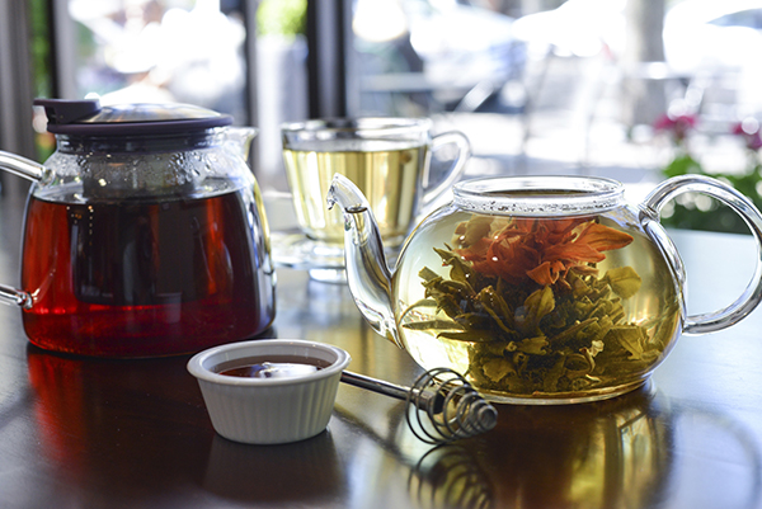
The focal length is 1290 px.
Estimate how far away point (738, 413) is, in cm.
55.6
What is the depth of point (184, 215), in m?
0.618
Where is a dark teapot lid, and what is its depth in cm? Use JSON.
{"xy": [126, 117], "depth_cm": 61.8}
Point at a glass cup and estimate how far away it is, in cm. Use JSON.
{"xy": [372, 171], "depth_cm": 80.6}
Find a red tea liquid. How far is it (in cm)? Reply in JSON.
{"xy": [146, 276], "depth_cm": 61.1}
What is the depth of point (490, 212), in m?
0.565
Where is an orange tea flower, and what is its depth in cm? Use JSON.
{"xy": [540, 248], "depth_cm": 54.6}
